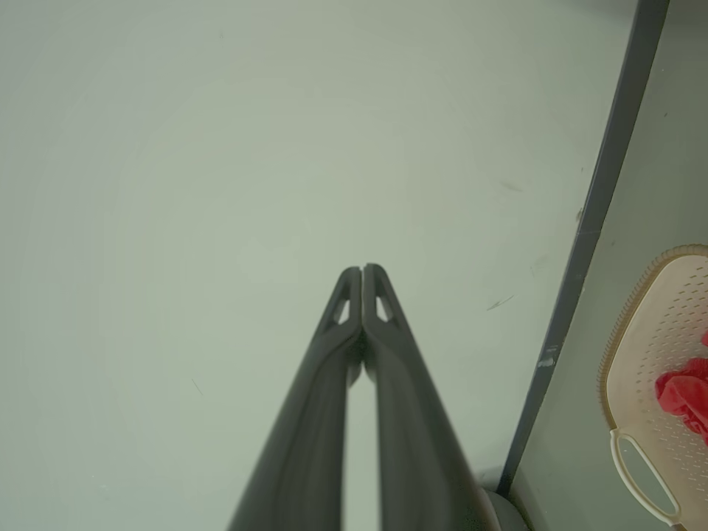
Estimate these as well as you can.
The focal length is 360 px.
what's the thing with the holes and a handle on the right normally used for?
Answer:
holding or carrying laundry and other items
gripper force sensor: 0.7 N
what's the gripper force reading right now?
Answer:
0.7 N
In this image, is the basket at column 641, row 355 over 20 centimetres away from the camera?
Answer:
yes
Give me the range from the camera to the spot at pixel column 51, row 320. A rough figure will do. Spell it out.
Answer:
fifty-four centimetres
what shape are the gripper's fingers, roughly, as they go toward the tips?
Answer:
tapered, narrowing to a point
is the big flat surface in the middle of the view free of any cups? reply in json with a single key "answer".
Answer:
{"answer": "yes"}
